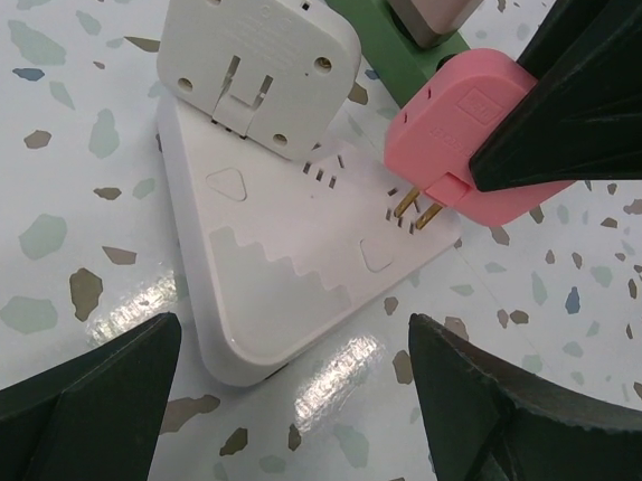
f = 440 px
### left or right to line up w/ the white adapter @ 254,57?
left

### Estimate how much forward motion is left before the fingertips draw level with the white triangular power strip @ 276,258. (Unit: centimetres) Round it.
2 cm

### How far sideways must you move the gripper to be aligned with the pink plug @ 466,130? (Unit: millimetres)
right: 60 mm

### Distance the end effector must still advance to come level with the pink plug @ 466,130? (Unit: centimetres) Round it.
5 cm

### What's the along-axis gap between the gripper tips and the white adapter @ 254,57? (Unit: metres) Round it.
0.06 m

